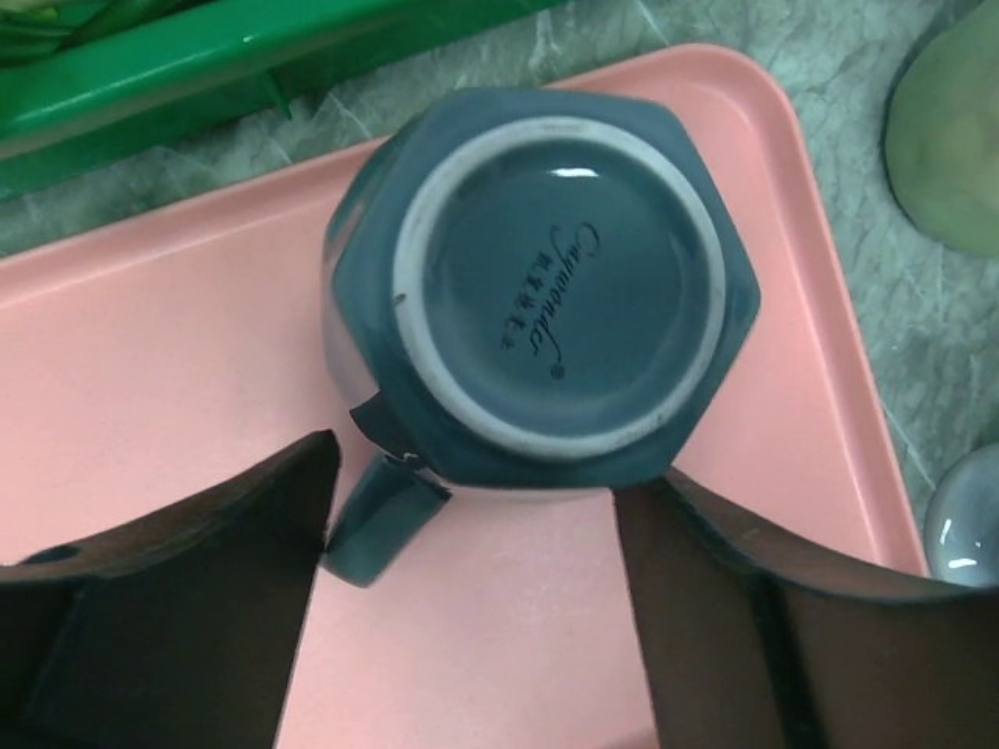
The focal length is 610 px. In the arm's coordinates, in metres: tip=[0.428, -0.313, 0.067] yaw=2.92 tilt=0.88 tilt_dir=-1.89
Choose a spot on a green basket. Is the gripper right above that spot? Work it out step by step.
Green basket: at (213, 63)
Spot straight below the gripper: (473, 450)
Offset right in the picture: about -0.056 m
Offset up in the picture: about 0.083 m
Picture right, in the arm's axes = (cos(yaw), sin(yaw)) = (cos(2.92), sin(2.92)) = (-0.976, 0.220)
Picture up, in the arm's axes = (-sin(yaw), cos(yaw)) = (-0.220, -0.976)
Move = offset right * picture right + offset up * picture up = -0.056 * (-0.976, 0.220) + 0.083 * (-0.220, -0.976) = (0.036, -0.093) m
Goal = tip + move = (0.428, -0.313) + (0.036, -0.093) = (0.464, -0.406) m
Distance to move = sqrt(0.036^2 + (-0.093)^2) = 0.100 m
Lined up (within 0.02 m)? 0.100 >= 0.02, so no
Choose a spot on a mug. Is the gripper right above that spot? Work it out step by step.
Mug: at (542, 292)
Spot straight below the gripper: (473, 450)
Offset right in the picture: about 0.005 m
Offset up in the picture: about 0.030 m
Picture right, in the arm's axes = (cos(yaw), sin(yaw)) = (cos(2.92), sin(2.92)) = (-0.976, 0.220)
Picture up, in the arm's axes = (-sin(yaw), cos(yaw)) = (-0.220, -0.976)
Move = offset right * picture right + offset up * picture up = 0.005 * (-0.976, 0.220) + 0.030 * (-0.220, -0.976) = (-0.011, -0.028) m
Goal = tip + move = (0.428, -0.313) + (-0.011, -0.028) = (0.417, -0.341) m
Distance to move = sqrt((-0.011)^2 + (-0.028)^2) = 0.030 m
Lined up (within 0.02 m)? 0.030 >= 0.02, so no
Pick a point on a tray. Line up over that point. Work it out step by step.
Tray: at (161, 331)
Spot straight below the gripper: (473, 450)
Offset right in the picture: about -0.091 m
Offset up in the picture: about 0.031 m
Picture right, in the arm's axes = (cos(yaw), sin(yaw)) = (cos(2.92), sin(2.92)) = (-0.976, 0.220)
Picture up, in the arm's axes = (-sin(yaw), cos(yaw)) = (-0.220, -0.976)
Move = offset right * picture right + offset up * picture up = -0.091 * (-0.976, 0.220) + 0.031 * (-0.220, -0.976) = (0.082, -0.050) m
Goal = tip + move = (0.428, -0.313) + (0.082, -0.050) = (0.510, -0.363) m
Distance to move = sqrt(0.082^2 + (-0.050)^2) = 0.096 m
Lined up before the move (within 0.02 m)? 0.096 >= 0.02, so no
